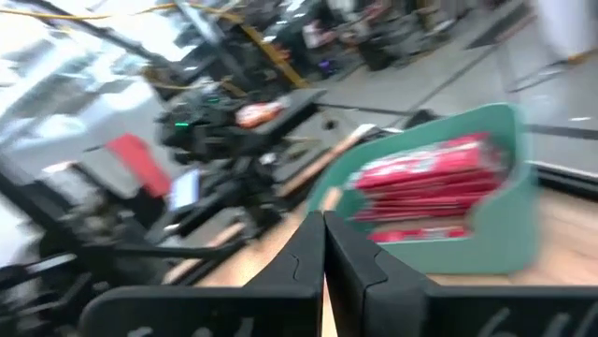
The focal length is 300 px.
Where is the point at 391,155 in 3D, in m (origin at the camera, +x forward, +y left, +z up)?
(0.473, -0.149, 0.022)

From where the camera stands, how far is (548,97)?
188.6 cm

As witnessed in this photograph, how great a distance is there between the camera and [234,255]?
0.76 meters

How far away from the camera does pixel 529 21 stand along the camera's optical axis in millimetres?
3055

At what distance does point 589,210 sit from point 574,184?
30 millimetres

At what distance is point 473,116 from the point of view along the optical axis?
1.285ft

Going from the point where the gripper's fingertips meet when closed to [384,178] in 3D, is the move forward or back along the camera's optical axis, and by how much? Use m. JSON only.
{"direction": "forward", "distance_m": 0.287}

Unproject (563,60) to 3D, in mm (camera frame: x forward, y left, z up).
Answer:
(2136, -1899, 778)

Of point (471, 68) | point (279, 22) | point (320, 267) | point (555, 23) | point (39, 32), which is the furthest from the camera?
point (279, 22)

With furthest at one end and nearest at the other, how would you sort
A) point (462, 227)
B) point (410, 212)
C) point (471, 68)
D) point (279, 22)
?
1. point (279, 22)
2. point (471, 68)
3. point (410, 212)
4. point (462, 227)

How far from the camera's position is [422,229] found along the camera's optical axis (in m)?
0.38

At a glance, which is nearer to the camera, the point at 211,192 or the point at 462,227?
the point at 462,227

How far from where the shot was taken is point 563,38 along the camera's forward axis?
80.67 inches

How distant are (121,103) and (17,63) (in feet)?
3.85

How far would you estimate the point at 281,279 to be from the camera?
0.199ft

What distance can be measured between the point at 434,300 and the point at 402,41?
204.08 inches

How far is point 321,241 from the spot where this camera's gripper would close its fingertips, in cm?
3.0

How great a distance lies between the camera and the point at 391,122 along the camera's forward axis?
9.956ft

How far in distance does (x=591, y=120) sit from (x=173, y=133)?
6.541 feet

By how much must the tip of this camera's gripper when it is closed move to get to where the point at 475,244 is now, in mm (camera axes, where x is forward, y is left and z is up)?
(188, -165, -55)

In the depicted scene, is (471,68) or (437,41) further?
(437,41)

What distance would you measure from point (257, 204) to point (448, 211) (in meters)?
0.47

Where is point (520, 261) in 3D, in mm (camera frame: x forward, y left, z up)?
(306, -229, -93)

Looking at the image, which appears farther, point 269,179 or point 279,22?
point 279,22

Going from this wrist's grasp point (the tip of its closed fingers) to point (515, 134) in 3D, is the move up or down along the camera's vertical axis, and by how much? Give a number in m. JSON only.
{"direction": "up", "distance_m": 0.060}

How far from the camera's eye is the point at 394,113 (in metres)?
3.18

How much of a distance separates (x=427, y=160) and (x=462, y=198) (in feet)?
0.20
